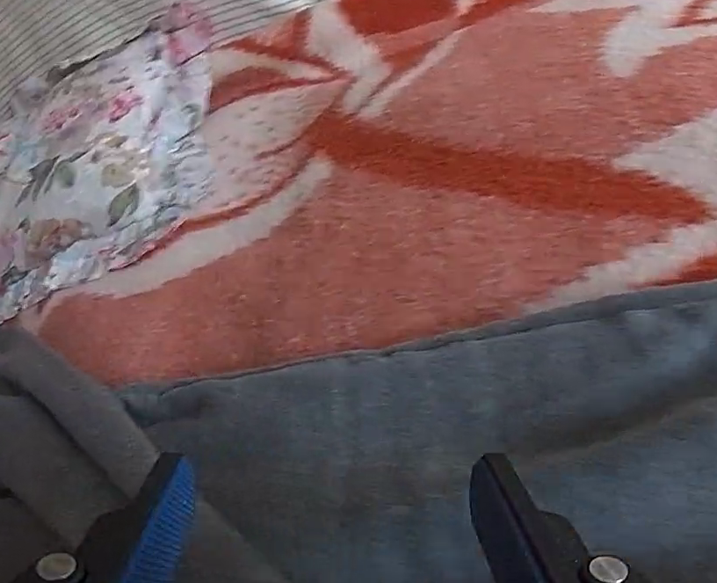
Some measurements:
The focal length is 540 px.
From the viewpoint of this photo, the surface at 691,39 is 29.2cm away.
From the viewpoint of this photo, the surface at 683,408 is 14.5cm away.
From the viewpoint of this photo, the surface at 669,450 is 13.0cm away.
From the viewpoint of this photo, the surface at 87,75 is 51.0cm away.
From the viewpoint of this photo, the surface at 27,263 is 50.3cm away.
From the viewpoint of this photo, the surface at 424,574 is 14.1cm away.
